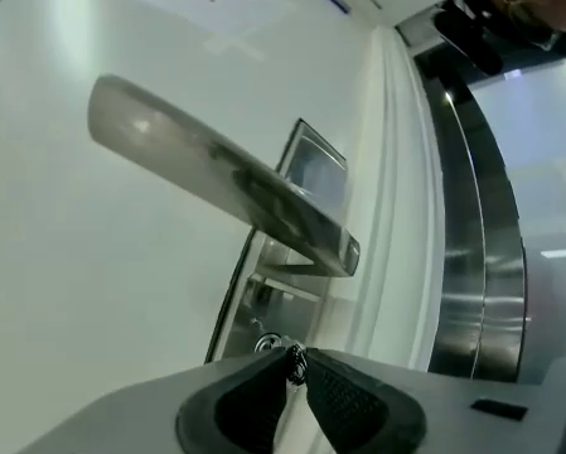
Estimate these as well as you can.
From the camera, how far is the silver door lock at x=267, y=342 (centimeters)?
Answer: 11.0 cm from the camera.
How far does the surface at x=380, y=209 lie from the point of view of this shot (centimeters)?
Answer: I'd estimate 17.2 cm.
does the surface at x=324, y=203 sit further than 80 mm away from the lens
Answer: Yes.
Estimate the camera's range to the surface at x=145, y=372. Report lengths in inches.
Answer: 2.9 in, roughly.
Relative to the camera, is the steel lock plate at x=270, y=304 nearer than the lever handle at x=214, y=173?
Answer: No.
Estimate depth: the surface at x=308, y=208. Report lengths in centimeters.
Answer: 6.7 cm, roughly.
